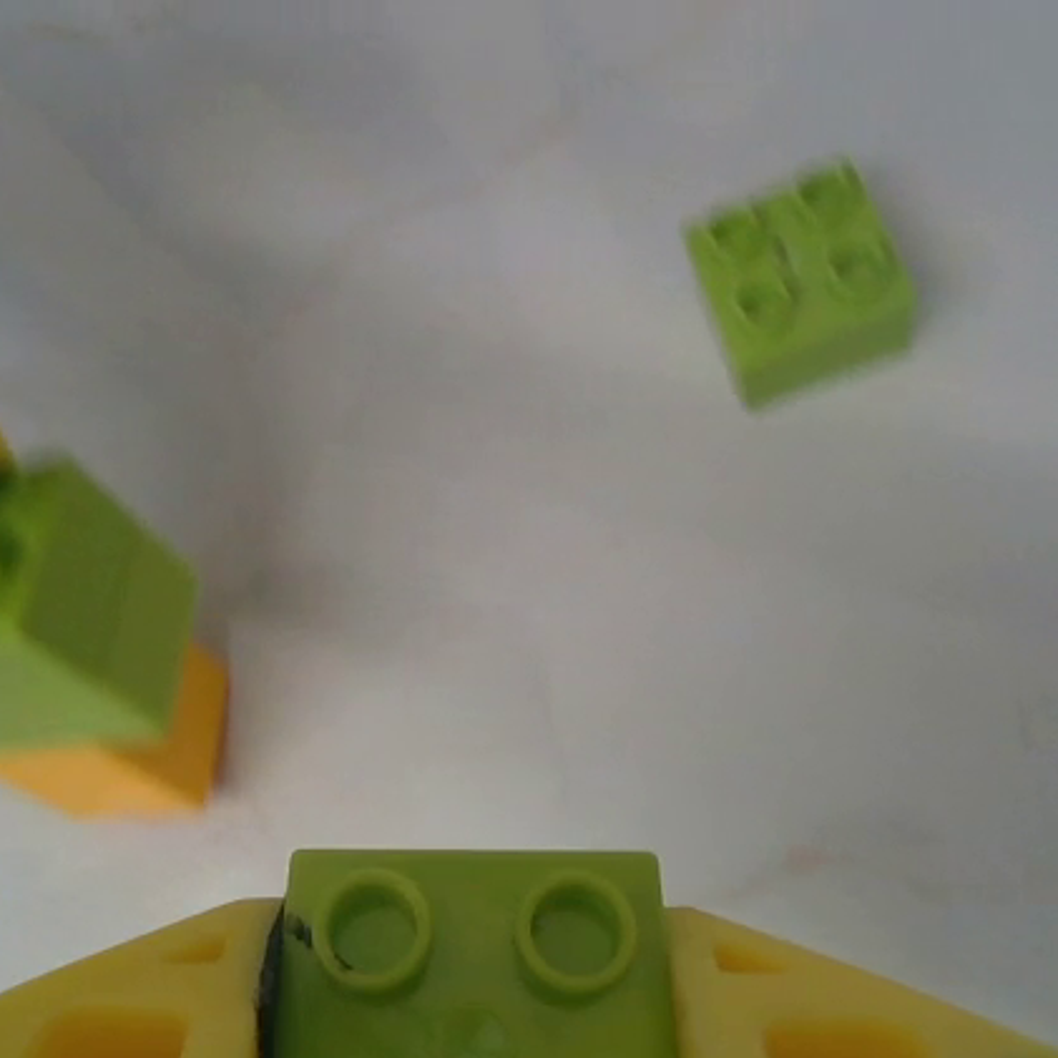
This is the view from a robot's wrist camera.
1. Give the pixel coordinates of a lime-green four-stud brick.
(473, 1029)
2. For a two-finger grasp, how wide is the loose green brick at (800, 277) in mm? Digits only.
32
